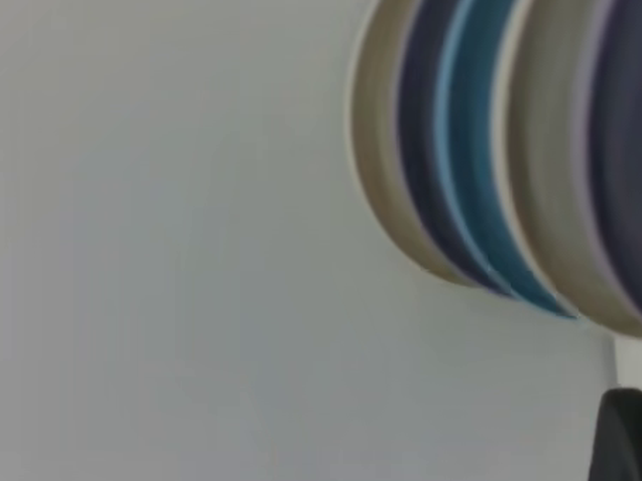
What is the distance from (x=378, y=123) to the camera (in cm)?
39.9

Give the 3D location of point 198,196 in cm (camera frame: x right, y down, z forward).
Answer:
(-7.1, -2.5, 49.9)

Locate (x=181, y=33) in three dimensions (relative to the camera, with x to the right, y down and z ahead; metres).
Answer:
(-0.078, -0.116, 0.489)

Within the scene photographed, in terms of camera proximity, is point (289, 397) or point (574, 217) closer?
point (574, 217)

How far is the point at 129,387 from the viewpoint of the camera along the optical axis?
1.631 ft

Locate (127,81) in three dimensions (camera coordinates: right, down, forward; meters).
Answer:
(-0.107, -0.088, 0.484)

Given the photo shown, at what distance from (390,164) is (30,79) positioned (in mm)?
208

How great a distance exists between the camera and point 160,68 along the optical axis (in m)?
0.487

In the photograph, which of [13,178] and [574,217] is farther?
[13,178]

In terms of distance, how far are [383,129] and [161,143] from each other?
15.2 cm

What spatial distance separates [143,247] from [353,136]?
0.149 meters

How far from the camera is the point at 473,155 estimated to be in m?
0.350

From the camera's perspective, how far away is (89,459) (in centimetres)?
49.5

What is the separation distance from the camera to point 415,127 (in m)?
0.375

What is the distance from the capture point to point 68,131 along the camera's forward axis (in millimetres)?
479

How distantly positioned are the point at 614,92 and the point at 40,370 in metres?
0.344

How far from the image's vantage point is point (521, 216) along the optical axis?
33.6 cm

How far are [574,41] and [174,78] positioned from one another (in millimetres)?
260

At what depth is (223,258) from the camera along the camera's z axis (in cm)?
50.7

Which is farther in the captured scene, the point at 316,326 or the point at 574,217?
the point at 316,326

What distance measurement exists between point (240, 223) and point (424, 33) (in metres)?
0.186
